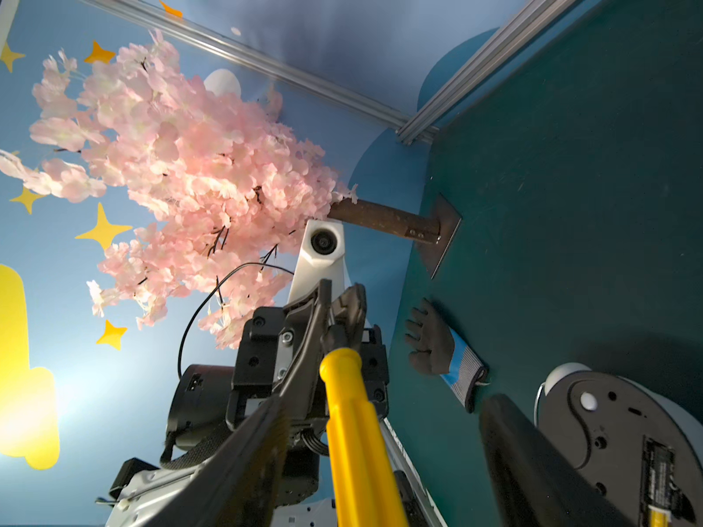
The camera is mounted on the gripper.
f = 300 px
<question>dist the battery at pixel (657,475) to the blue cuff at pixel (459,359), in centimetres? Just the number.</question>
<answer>29</answer>
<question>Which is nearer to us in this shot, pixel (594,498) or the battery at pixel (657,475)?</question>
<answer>pixel (594,498)</answer>
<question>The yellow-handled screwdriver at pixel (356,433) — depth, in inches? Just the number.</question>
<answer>4</answer>
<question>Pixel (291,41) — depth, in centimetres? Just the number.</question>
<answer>63</answer>
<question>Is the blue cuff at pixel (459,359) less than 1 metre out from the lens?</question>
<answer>yes</answer>
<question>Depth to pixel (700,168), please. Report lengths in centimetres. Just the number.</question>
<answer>22</answer>
